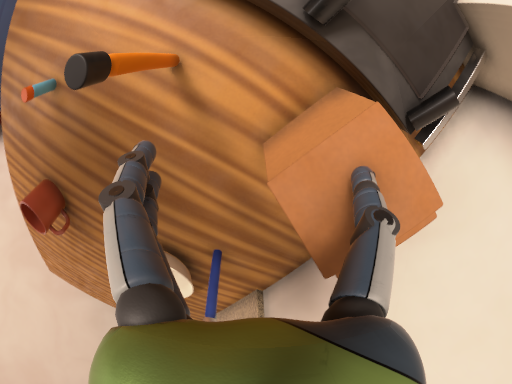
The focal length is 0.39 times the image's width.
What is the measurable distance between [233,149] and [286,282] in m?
0.335

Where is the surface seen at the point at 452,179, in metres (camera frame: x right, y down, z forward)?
(0.288, -0.018, 0.189)

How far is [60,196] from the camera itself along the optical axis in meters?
0.276

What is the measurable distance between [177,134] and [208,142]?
43 mm

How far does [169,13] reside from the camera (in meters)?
0.143

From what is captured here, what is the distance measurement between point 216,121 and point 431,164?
33.5 cm

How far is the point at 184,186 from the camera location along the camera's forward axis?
0.930 ft

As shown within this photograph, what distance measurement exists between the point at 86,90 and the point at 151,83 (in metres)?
0.113

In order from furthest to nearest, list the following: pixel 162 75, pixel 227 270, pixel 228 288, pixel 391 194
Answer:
pixel 228 288
pixel 227 270
pixel 162 75
pixel 391 194

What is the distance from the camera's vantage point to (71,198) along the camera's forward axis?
0.958ft

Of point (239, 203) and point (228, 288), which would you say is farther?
point (228, 288)

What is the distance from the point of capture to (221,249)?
0.373m

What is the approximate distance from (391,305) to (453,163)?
0.230 metres

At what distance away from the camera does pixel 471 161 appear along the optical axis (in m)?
0.162

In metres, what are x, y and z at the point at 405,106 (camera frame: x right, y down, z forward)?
(0.172, -0.099, 0.168)

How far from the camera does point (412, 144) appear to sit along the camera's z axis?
243 millimetres

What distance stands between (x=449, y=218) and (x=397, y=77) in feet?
0.646

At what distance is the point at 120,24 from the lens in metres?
0.138

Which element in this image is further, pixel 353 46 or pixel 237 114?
pixel 237 114

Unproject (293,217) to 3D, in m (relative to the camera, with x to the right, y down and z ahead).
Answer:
(0.031, 0.021, 0.162)

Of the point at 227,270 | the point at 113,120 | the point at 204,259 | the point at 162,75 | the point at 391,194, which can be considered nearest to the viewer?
the point at 391,194

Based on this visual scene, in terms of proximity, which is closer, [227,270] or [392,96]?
[392,96]

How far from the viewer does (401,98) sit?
0.536 ft
